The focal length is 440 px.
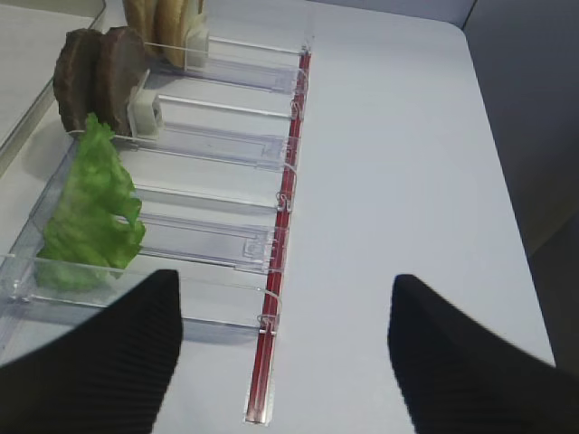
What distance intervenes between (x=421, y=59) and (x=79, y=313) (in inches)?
17.68

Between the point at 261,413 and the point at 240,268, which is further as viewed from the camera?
the point at 240,268

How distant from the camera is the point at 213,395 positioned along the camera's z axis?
0.272 meters

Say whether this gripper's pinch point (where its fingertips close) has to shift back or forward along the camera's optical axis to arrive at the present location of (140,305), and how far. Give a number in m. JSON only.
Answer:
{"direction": "back", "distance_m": 0.028}

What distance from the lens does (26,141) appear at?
0.380 meters

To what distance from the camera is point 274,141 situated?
1.366 feet

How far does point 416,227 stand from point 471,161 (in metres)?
0.109

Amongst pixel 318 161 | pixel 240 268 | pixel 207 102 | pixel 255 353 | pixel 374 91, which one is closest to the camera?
pixel 255 353

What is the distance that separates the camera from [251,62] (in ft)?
1.601

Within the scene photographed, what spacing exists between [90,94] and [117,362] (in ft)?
0.976

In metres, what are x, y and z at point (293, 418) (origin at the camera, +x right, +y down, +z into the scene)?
(0.001, 0.131, 0.270)

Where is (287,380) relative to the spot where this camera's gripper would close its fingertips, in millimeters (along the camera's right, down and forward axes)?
(-3, 88, 161)

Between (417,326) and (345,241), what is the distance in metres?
0.256

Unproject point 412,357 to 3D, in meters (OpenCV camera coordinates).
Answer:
(0.028, 0.036, 0.103)

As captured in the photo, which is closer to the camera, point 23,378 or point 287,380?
point 23,378

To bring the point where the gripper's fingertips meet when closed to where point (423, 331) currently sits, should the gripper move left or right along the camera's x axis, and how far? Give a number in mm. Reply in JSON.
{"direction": "right", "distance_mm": 29}

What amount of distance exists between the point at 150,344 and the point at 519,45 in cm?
63.9

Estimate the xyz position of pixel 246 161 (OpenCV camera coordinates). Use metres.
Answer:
(-0.041, -0.038, 0.396)

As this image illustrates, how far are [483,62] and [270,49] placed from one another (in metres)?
0.308

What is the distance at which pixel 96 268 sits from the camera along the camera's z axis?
0.280m

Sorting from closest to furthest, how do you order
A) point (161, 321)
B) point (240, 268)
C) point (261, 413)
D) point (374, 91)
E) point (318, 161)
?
point (161, 321), point (261, 413), point (240, 268), point (318, 161), point (374, 91)

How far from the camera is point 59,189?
353mm

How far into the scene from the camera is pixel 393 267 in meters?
0.345

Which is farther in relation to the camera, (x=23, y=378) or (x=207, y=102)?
(x=207, y=102)

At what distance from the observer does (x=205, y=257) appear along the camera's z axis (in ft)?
1.085

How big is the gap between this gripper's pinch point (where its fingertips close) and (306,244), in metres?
0.226

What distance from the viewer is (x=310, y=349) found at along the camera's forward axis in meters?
0.297
